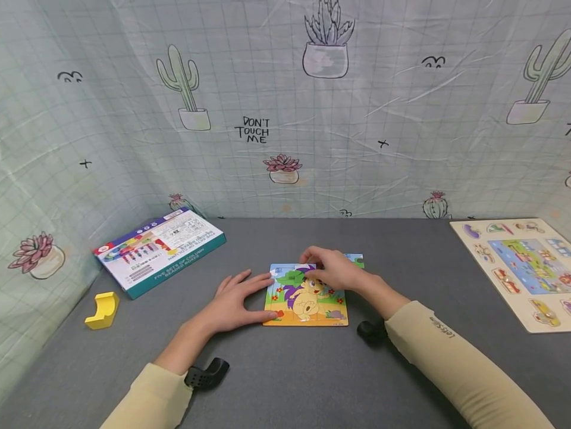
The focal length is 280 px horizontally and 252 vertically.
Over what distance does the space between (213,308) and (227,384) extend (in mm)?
120

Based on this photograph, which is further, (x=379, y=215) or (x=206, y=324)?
(x=379, y=215)

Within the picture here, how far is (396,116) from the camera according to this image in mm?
531

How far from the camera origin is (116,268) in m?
0.575

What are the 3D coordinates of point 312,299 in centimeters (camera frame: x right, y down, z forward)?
(5.1, 17.5, 51.7)

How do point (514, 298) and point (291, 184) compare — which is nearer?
point (514, 298)

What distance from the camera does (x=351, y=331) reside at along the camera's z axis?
46.2 centimetres

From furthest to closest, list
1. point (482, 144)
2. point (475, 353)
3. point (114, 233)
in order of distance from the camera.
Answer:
point (114, 233), point (482, 144), point (475, 353)

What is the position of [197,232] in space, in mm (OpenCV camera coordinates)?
(-200, 46, 648)

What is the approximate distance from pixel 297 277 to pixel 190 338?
222mm

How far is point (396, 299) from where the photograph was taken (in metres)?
0.404

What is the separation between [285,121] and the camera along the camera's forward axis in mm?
551

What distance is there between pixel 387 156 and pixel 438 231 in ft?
0.797

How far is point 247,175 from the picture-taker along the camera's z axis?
0.651m

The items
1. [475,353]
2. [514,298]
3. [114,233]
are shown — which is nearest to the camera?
[475,353]

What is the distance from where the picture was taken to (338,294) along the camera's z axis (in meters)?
0.521

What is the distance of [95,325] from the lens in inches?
19.62

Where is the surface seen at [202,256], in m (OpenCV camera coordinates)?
(-0.183, 0.103, 0.628)

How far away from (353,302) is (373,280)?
9.1 cm

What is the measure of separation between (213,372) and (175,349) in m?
0.065

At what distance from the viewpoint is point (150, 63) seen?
50.6 cm

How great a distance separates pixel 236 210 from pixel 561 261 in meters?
0.724

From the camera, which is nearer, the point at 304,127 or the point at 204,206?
the point at 304,127
